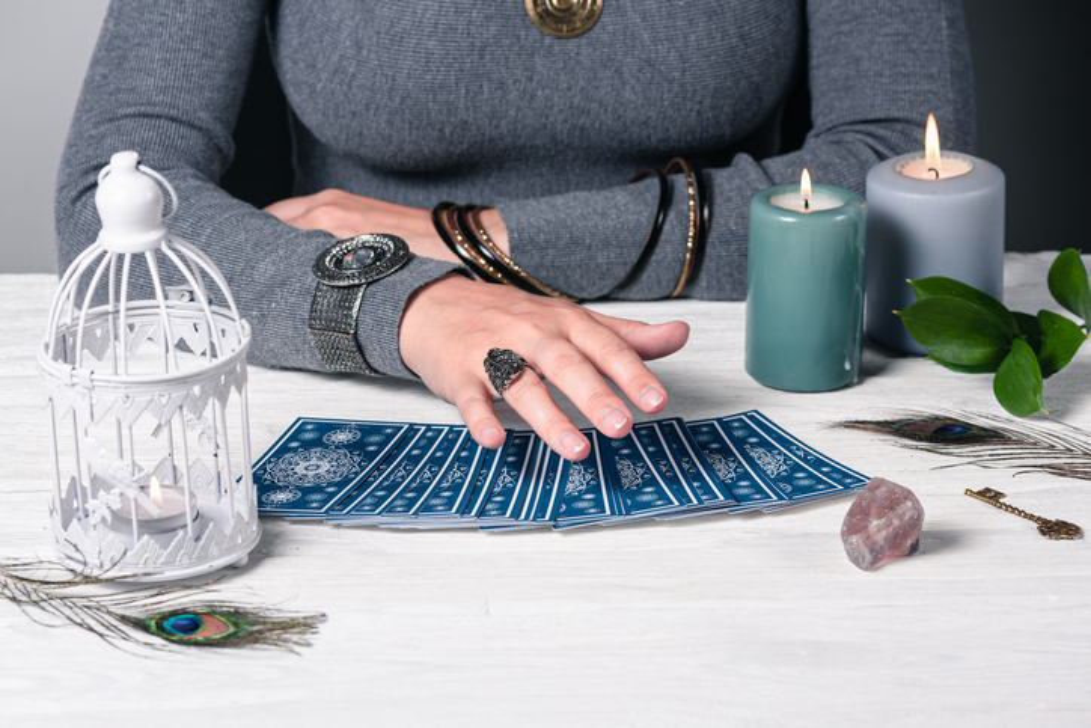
The object referred to as the gold skeleton key is roughly 2 inches long.
Of the two, the teal pillar candle near (805, 288) and the white metal birdcage lantern, the farther is the teal pillar candle.
From the image, the width of the white metal birdcage lantern is estimated at 3 inches.
The length of the white metal birdcage lantern is about 7 inches.
The actual length of the teal pillar candle near (805, 288) is close to 4 inches.
The span of the teal pillar candle near (805, 288) from edge to edge is 2 inches.
The longest measurement of the gold bangle bracelet near (690, 225) is around 3 inches.
